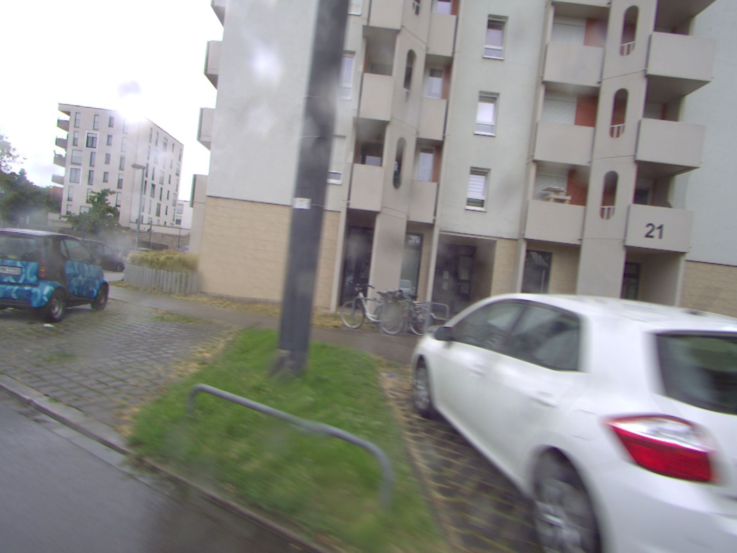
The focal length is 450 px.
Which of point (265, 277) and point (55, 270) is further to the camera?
point (265, 277)

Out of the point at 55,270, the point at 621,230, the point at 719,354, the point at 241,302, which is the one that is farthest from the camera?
the point at 621,230

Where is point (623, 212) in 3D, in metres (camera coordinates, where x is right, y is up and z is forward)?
(8.30, 2.01, 14.99)

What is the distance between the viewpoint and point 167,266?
1496cm

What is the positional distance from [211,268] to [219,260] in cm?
36

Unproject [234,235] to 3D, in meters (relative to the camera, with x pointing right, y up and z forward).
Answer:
(-4.40, 1.29, 14.84)

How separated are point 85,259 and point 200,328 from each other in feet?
8.50

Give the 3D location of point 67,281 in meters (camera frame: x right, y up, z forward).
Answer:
(-5.60, -0.09, 8.37)

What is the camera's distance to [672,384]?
2.27 metres

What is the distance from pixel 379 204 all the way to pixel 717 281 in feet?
42.5

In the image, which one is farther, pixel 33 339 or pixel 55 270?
pixel 55 270

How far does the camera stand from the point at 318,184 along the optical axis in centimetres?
527

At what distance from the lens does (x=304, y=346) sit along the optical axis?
207 inches

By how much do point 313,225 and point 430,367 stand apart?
205 cm

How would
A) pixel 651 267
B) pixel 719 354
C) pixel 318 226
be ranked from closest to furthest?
pixel 719 354 → pixel 318 226 → pixel 651 267

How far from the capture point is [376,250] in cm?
1388

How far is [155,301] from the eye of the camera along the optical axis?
12.3m

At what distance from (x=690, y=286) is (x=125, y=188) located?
77.0 m

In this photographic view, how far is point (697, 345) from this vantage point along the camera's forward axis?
2.42 metres

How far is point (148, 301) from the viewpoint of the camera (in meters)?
12.3

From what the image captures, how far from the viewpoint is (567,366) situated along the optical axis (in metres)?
3.06

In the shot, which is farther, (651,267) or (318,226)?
(651,267)

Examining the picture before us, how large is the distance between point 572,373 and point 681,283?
14839 millimetres
